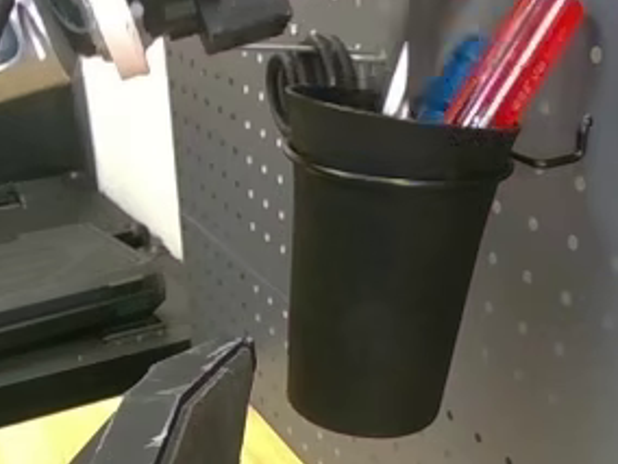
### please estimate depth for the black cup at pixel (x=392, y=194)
approx. 28.1 centimetres

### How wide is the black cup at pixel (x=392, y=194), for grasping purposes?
approx. 6.4 centimetres

